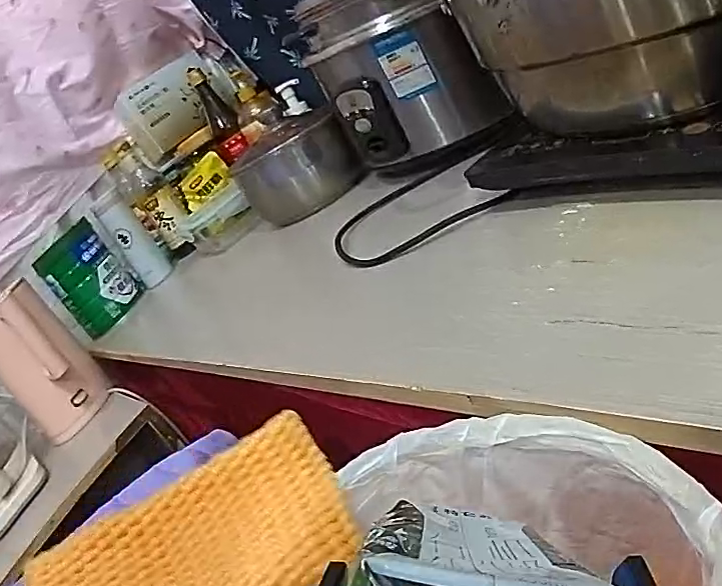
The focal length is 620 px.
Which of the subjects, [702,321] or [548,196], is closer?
[702,321]

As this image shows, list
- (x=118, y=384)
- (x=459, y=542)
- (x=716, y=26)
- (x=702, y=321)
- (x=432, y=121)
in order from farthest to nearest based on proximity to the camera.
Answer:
(x=118, y=384), (x=432, y=121), (x=716, y=26), (x=702, y=321), (x=459, y=542)

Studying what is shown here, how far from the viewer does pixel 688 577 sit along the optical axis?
240 millimetres

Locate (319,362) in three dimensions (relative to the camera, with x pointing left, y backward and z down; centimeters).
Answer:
(3.1, -46.7, 5.1)

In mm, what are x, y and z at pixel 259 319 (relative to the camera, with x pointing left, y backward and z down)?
(101, -619, 24)

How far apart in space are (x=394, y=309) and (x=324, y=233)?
289 mm

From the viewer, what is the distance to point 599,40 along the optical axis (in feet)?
1.235

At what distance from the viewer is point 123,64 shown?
45.33 inches

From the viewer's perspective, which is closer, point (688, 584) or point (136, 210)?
point (688, 584)

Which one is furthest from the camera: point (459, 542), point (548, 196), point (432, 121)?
point (432, 121)

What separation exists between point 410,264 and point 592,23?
9.80 inches

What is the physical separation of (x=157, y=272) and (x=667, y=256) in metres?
0.903

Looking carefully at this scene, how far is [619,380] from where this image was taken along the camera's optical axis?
0.919ft

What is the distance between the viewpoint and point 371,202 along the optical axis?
74.9 centimetres

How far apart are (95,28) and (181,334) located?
2.446ft

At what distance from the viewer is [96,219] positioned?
1020 mm

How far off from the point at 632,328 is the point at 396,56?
0.457 meters

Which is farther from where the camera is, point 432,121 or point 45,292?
point 45,292

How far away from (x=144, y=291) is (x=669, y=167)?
90.7cm

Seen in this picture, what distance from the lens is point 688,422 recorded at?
0.768 ft

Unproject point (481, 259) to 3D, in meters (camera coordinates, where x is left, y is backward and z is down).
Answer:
(-0.090, -0.467, -0.026)

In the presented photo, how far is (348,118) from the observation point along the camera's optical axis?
2.344 feet

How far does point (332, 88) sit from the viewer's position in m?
0.731
